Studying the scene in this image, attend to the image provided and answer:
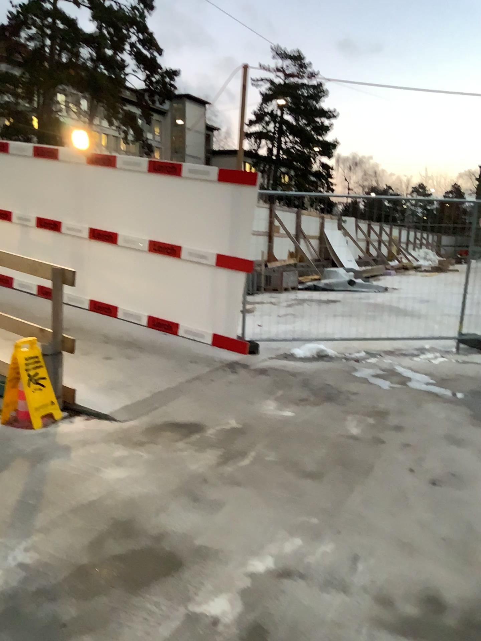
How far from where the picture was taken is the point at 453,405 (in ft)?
15.9

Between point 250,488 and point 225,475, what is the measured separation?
210 mm

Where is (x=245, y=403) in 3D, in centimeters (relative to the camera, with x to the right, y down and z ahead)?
(5, 79, 466)

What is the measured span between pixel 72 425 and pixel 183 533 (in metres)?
1.63

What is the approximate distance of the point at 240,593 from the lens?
220 cm

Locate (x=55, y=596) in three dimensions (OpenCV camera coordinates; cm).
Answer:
(-73, 112, 212)

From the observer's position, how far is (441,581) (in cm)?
238

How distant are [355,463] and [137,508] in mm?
1494

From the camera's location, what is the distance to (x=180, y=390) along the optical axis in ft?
15.9

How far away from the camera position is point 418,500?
309 centimetres

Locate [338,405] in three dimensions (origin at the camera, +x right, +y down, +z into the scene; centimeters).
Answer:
(87, 82, 472)

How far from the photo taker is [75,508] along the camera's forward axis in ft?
9.12

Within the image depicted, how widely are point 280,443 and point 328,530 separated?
44.4 inches

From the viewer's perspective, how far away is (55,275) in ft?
13.3

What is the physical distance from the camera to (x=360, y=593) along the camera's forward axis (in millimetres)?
2248

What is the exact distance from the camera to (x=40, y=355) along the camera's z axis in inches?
171

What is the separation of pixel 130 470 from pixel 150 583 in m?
1.07

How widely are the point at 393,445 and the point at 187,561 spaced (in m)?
2.00
